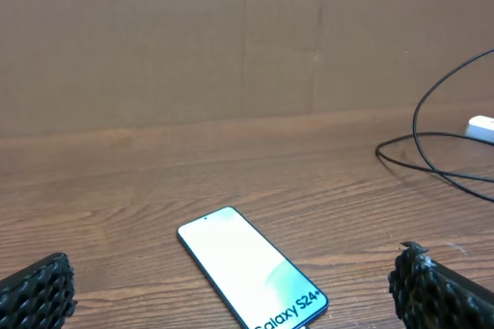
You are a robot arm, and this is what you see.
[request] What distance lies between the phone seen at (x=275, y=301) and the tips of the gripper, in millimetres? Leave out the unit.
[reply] 193
